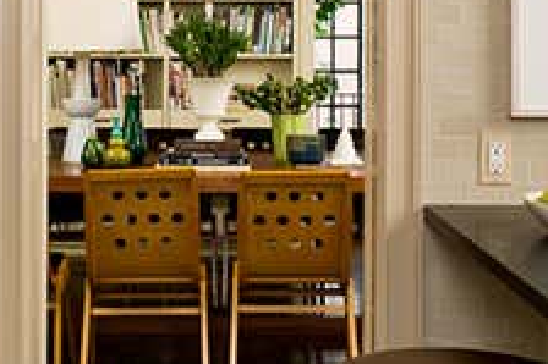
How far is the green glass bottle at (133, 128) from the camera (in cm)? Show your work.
Edge pixels: (129, 92), (138, 165)
True span ~ 31.7 cm
Span in the image = sqrt((138 - 129)**2 + (165 - 92)**2) = 74 px
Focal length ~ 1100 px
Depth = focal length * true span / span in the image = 1100 * 31.7 / 74 = 471.2 cm
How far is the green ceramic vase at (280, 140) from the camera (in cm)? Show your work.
Edge pixels: (284, 113), (284, 162)
True span ~ 22.0 cm
Span in the image = 162 - 113 = 49 px
Depth = focal length * true span / span in the image = 1100 * 22.0 / 49 = 493.9 cm
